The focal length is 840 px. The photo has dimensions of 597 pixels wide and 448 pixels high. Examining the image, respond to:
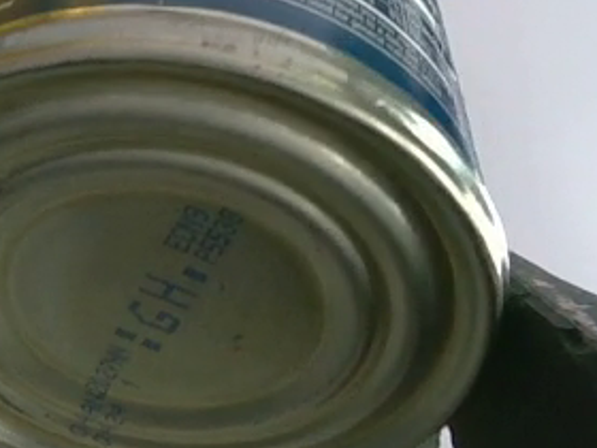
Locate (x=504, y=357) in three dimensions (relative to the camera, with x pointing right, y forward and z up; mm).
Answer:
(26, 114, -17)

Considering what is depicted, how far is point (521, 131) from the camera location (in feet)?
2.822

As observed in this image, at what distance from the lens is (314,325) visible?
107 millimetres

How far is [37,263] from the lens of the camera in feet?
0.332

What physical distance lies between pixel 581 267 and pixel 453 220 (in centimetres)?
82.1

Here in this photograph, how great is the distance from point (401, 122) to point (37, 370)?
0.060 metres

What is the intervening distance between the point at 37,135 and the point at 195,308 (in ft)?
0.105

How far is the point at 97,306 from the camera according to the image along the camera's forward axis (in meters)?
0.106

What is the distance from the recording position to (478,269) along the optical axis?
0.329ft

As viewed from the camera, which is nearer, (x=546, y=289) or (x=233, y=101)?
(x=233, y=101)

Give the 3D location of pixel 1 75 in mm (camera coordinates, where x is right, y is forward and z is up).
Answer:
(-31, 82, 15)

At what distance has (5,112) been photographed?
84 mm

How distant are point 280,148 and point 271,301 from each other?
25 millimetres

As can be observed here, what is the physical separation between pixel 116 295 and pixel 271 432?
0.031 m

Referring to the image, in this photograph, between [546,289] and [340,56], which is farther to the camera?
[546,289]

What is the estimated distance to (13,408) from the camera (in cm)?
11.6

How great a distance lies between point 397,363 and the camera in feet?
0.359

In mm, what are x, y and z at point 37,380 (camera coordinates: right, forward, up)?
(-36, 114, -22)

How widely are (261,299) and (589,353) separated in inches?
1.45

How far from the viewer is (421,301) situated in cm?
10.3
